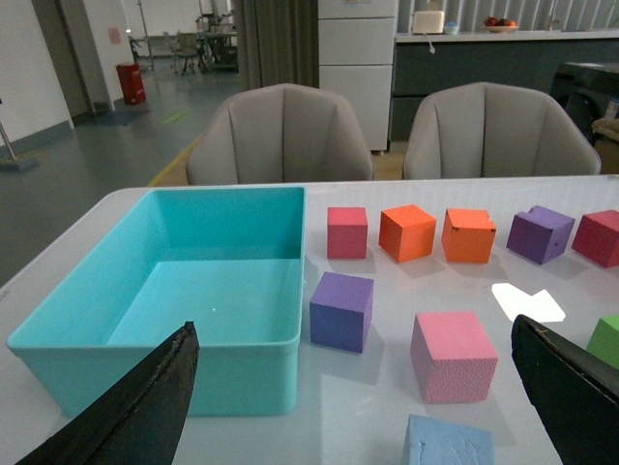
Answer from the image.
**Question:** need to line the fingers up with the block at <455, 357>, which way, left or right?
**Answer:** right

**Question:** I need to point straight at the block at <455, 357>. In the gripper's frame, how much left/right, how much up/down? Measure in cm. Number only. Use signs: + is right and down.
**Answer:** 11.9, 19.0

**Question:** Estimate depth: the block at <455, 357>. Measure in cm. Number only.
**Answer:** 33.7

